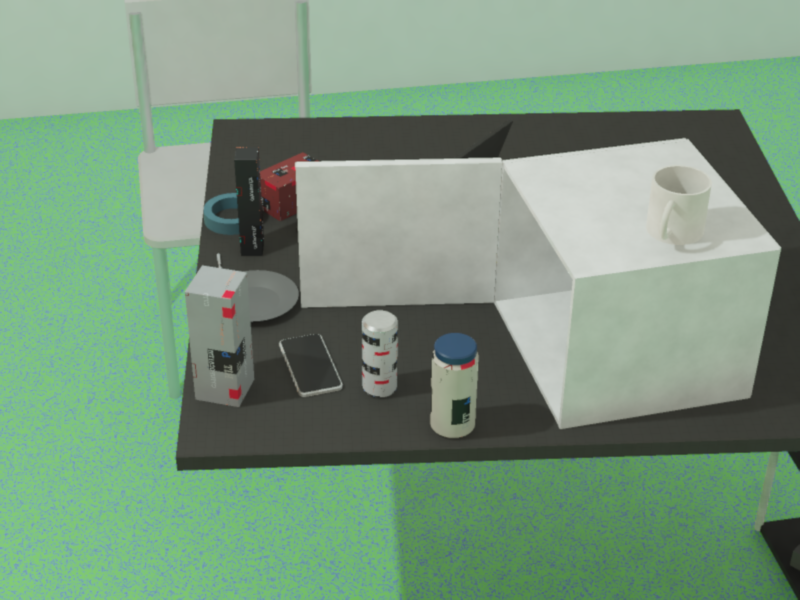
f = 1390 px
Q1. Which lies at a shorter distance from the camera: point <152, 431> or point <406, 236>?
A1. Point <406, 236>.

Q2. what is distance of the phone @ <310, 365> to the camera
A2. 219cm.

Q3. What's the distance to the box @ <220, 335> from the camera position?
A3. 204cm.

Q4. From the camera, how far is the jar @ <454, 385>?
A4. 200cm.

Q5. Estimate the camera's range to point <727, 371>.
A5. 210cm.

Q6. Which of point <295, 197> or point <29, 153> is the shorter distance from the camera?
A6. Point <295, 197>.

